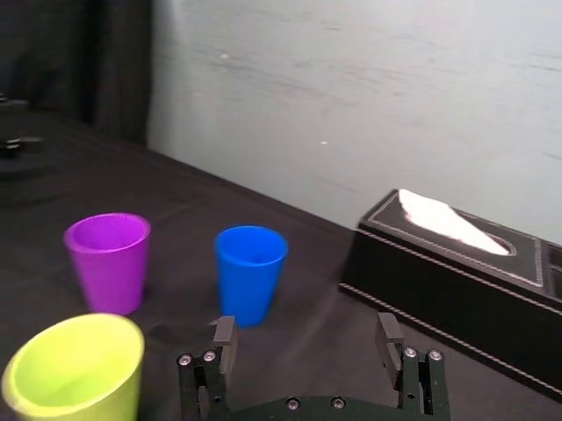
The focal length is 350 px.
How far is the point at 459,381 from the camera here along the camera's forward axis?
1.020 ft

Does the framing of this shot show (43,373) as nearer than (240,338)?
Yes

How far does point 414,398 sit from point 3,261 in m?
0.417

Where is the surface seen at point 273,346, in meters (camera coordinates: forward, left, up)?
(0.317, 0.010, -0.120)

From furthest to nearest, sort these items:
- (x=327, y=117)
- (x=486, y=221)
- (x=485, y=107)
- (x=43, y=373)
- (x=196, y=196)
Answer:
(x=327, y=117)
(x=485, y=107)
(x=196, y=196)
(x=486, y=221)
(x=43, y=373)

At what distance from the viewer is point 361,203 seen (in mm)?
789

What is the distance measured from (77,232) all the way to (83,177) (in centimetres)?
30.5

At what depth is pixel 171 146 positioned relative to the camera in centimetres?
107.7

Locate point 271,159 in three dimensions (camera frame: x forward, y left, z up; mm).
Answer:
(884, 32, 145)

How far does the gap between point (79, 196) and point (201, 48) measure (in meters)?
0.568

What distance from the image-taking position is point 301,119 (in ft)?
2.633

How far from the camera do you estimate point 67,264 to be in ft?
1.226

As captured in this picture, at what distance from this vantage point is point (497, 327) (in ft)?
1.029

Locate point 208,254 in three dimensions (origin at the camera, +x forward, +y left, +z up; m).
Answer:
(0.427, 0.094, -0.048)

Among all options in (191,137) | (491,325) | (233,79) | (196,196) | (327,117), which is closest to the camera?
(491,325)

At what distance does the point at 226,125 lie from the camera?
3.047 feet

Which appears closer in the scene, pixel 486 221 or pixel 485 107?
pixel 486 221

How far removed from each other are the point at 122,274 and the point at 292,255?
0.714ft

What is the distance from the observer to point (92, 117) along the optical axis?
35.61 inches

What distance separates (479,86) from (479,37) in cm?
7.8

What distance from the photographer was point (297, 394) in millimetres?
279

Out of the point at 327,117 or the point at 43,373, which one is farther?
the point at 327,117

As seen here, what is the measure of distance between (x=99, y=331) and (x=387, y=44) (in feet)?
2.200
